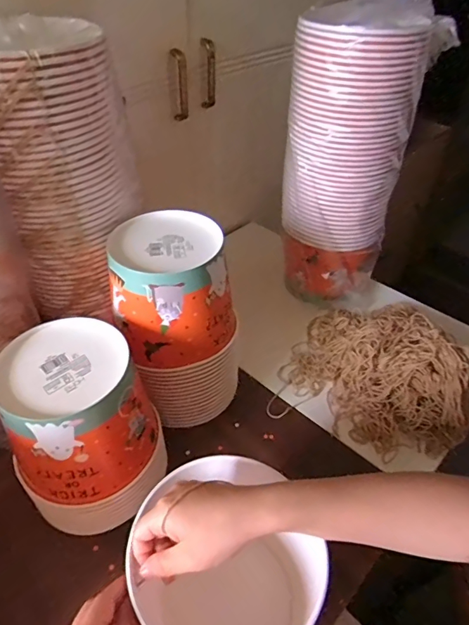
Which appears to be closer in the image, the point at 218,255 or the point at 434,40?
the point at 218,255

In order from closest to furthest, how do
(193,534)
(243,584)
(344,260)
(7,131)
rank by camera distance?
1. (193,534)
2. (7,131)
3. (243,584)
4. (344,260)

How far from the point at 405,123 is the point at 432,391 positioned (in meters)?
0.37

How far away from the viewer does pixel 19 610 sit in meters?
0.45

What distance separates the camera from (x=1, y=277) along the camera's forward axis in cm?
46.0

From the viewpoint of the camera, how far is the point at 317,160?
2.035ft

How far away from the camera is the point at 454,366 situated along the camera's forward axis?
2.013ft

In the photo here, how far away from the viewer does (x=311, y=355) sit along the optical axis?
0.72 meters

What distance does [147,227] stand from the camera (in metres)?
0.53

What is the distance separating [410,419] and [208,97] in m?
0.61

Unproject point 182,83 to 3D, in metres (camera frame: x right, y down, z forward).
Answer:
(-0.082, -0.362, 0.692)

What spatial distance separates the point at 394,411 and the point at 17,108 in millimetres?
580

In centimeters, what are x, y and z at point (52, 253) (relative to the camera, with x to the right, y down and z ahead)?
(-20.8, -6.7, 50.1)

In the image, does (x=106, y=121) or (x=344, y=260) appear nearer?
(x=106, y=121)

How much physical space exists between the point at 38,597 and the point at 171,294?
344mm

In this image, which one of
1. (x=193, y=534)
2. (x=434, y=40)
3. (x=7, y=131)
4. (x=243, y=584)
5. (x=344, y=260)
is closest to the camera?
(x=193, y=534)

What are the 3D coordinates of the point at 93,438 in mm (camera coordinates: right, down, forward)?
(-134, 120, 417)

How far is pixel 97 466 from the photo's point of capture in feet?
1.44

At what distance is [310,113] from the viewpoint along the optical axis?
59.2cm

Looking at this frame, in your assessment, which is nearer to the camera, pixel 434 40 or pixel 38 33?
pixel 38 33

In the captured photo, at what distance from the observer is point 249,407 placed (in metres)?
0.63

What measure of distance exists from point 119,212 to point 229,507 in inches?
14.18

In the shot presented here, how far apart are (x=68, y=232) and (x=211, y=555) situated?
360 mm
